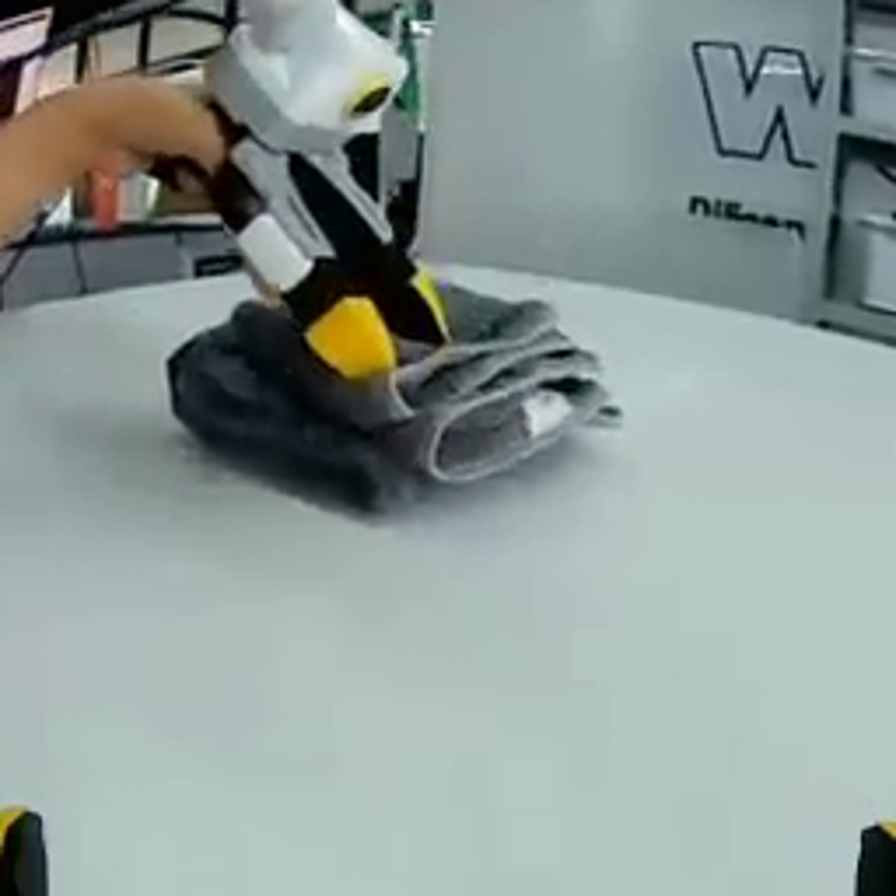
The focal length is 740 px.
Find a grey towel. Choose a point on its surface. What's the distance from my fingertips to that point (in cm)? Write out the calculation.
Where the fingertips would meet: pixel (514, 780), depth ~ 12.8 cm
Grey towel: pixel (474, 404), depth ~ 33.9 cm
Forward = object depth - fingertip depth = 33.9 - 12.8 = 21.1 cm
Right of the fingertips ~ -0.2 cm
Down from the fingertips ~ -9.0 cm
Straight-line distance = sqrt(forward**2 + right**2 + down**2) = sqrt(21.1**2 + (-0.2)**2 + (-9.0)**2) = 22.9 cm
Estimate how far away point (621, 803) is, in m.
0.17
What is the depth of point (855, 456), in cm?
43.4
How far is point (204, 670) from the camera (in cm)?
20.6
